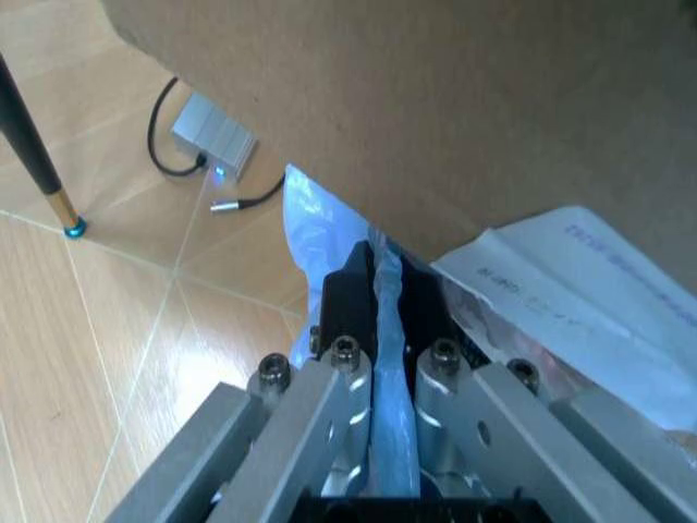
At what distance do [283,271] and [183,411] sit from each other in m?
0.240

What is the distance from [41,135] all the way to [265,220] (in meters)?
0.433

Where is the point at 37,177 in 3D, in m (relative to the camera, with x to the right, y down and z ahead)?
(-0.444, -0.093, 0.502)

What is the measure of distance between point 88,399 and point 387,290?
628 millimetres

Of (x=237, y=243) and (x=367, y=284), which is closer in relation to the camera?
(x=367, y=284)

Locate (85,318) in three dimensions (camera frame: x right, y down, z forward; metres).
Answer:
(-0.437, 0.068, 0.585)

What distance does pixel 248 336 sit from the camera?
0.619m

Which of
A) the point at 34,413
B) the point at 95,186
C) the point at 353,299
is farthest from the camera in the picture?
the point at 95,186

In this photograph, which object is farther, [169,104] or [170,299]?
[169,104]

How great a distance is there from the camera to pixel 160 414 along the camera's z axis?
56.5cm

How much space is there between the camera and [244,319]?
24.65 inches

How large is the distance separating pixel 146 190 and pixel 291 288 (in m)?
0.306

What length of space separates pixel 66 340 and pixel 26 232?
16.9cm

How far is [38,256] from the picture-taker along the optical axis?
23.58 inches

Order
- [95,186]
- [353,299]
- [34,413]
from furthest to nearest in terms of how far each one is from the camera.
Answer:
[95,186] → [34,413] → [353,299]

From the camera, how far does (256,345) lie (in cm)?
61.6

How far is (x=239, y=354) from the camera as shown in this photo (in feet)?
1.995

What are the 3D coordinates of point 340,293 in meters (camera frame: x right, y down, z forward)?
(-0.003, 0.007, 0.112)

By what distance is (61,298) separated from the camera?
0.587 m

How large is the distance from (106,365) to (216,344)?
0.172 m

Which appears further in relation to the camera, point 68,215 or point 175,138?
point 175,138

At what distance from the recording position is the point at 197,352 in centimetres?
59.9

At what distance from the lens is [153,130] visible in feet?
2.282
